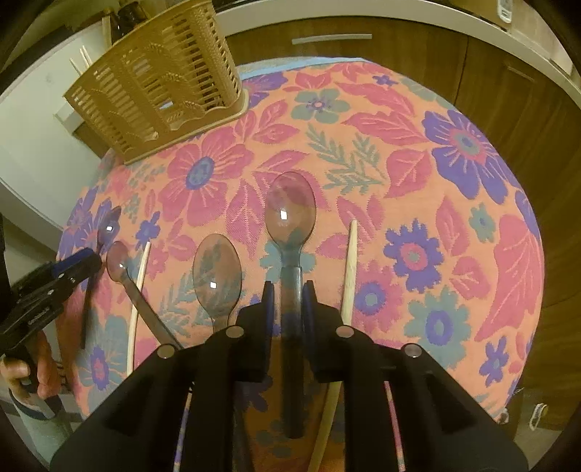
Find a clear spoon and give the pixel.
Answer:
[289,211]

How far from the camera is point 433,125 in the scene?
16.3 centimetres

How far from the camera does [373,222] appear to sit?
138mm

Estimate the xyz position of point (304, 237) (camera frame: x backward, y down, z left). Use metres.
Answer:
(-0.138, 0.001, -0.009)

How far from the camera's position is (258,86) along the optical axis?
237mm

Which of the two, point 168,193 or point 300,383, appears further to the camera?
point 168,193

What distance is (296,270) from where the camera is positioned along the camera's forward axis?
132 millimetres

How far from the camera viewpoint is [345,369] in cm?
6.3

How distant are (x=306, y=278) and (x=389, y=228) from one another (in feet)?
0.203

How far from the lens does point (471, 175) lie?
5.31 inches

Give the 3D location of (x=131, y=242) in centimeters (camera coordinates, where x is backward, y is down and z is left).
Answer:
(-17.3, 0.6, 15.0)

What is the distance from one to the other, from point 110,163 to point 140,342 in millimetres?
279

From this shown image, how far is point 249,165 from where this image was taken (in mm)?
178

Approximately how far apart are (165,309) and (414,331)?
0.550ft

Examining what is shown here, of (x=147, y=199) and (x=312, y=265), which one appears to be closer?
(x=312, y=265)

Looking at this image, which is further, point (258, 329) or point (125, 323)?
point (125, 323)

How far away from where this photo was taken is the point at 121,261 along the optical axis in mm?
166

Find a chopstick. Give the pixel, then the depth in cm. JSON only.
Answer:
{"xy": [140, 276], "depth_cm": 15.3}

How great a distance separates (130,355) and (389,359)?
0.598ft
